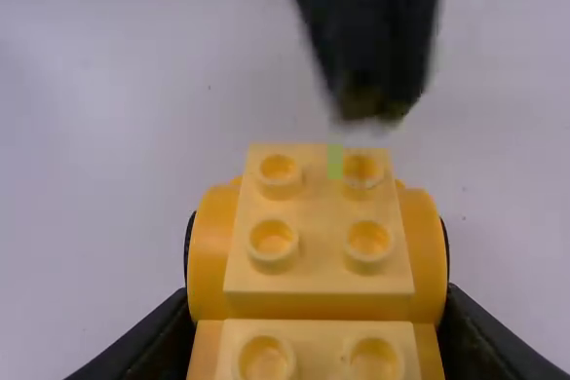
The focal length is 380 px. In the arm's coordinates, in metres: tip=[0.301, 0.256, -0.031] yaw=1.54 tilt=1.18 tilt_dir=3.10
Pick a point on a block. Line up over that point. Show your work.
Block: at (269, 358)
Going straight down, the gripper lands at: (315, 308)
Error right in the picture ≈ -0.008 m
Error up in the picture ≈ -0.020 m
Picture right, in the arm's axes = (cos(yaw), sin(yaw)) = (cos(1.54), sin(1.54)) = (0.031, 1.000)
Picture up, in the arm's axes = (-sin(yaw), cos(yaw)) = (-1.000, 0.031)
Move = error right · picture right + error up · picture up = -0.008 · (0.031, 1.000) + (-0.020) · (-1.000, 0.031) = (0.020, -0.009) m
Target = tip + move = (0.301, 0.256) + (0.020, -0.009) = (0.321, 0.247) m
Distance to move = √(0.020² + (-0.009)²) = 0.022 m
Already lined up (within 0.02 m)? 0.022 ≥ 0.02, so no
